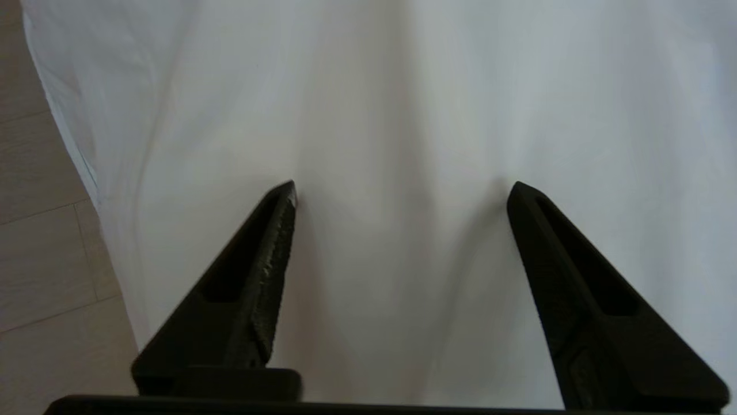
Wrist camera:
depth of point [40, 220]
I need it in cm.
69.7 centimeters.
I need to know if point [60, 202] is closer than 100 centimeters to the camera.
Yes.
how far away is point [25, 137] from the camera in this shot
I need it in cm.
71.7 centimeters.
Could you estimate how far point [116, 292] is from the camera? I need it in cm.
69.1 centimeters.
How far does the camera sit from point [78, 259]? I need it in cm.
69.2 centimeters.
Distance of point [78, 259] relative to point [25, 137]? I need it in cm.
26.5 centimeters.
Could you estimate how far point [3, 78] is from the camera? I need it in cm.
73.0 centimeters.
